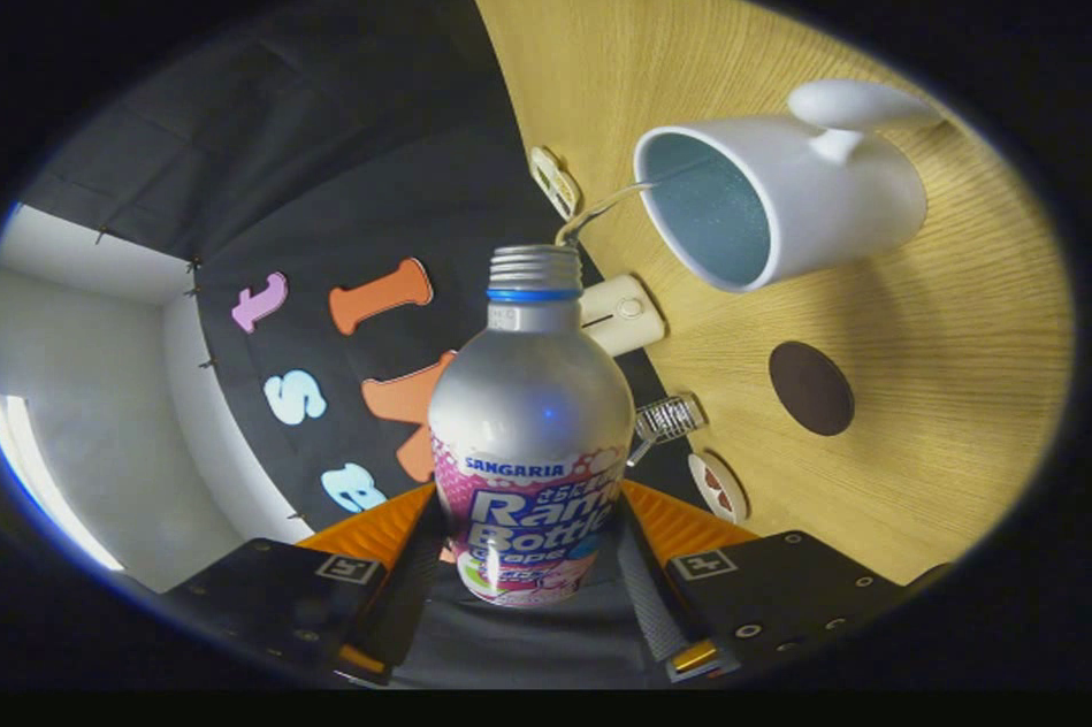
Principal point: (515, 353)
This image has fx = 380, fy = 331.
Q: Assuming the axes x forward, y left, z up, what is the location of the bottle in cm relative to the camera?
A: (9.4, -0.5, -1.3)
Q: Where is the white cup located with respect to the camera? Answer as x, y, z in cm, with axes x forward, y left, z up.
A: (8.2, -8.1, 5.3)
